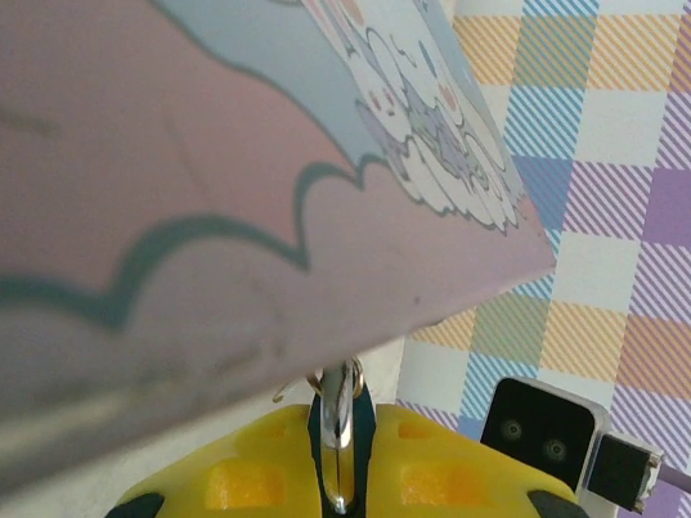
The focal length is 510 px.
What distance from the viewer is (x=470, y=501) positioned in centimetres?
6.5

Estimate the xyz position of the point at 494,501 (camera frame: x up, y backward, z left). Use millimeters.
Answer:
(-29, -61, -18)

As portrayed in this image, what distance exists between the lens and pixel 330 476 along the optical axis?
0.220 feet

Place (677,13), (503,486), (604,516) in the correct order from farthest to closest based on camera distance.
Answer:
(677,13), (604,516), (503,486)

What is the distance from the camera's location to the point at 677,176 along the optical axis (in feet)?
1.925

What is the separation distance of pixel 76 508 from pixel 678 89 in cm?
69.2

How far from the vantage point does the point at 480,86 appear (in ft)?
2.171

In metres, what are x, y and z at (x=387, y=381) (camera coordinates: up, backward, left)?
(-0.143, -0.598, -0.050)

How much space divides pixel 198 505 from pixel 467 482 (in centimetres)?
3.5

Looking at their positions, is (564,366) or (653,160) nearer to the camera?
(653,160)

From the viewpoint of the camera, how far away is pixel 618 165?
0.608 m

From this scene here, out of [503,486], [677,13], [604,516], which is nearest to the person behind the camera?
[503,486]

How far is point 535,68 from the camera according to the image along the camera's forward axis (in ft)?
2.088

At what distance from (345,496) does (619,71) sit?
0.677 m

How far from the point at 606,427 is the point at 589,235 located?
472mm

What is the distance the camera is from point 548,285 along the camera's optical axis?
64.4 cm

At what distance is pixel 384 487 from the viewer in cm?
6.5

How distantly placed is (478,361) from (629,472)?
0.494 m

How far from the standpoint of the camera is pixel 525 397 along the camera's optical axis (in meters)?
0.212

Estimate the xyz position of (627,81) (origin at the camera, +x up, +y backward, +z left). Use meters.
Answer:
(0.214, -0.601, -0.339)

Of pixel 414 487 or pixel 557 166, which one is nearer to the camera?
pixel 414 487

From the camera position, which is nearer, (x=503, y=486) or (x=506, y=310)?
(x=503, y=486)

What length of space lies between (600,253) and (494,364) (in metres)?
0.193
